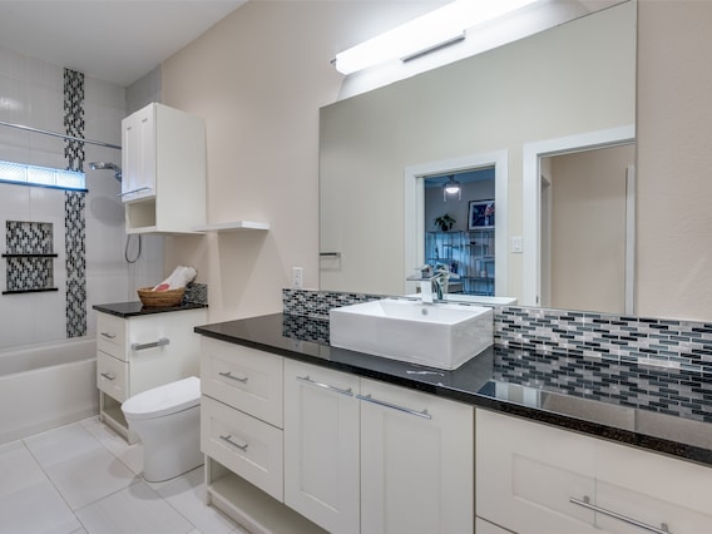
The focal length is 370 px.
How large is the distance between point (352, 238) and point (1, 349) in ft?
9.80

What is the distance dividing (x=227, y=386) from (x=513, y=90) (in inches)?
65.1

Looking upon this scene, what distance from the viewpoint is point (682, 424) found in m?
0.74

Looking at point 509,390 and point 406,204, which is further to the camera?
point 406,204

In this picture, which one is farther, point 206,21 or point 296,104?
point 206,21

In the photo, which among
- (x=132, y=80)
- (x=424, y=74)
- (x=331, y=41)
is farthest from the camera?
(x=132, y=80)

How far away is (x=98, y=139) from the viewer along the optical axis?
11.2ft

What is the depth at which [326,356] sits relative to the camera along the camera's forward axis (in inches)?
48.8

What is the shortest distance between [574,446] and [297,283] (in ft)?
5.22

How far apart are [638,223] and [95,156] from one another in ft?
13.4

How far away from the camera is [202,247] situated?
2758mm

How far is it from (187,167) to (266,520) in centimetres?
223

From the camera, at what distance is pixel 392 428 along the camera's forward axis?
108 centimetres

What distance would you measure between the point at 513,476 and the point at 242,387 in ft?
3.46

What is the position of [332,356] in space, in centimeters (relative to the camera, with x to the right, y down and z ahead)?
(-8, 30, 124)

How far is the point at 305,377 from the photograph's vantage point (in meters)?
1.30

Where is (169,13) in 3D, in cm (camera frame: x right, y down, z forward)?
(-123, -168, 244)

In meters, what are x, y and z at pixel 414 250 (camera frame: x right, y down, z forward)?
(0.27, -0.08, 1.69)

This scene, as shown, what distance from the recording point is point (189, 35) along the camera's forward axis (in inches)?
107

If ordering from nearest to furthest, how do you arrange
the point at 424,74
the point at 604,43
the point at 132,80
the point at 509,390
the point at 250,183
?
the point at 509,390 → the point at 604,43 → the point at 424,74 → the point at 250,183 → the point at 132,80

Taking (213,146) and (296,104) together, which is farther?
(213,146)

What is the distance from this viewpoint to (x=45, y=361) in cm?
294

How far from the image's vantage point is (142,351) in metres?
2.32
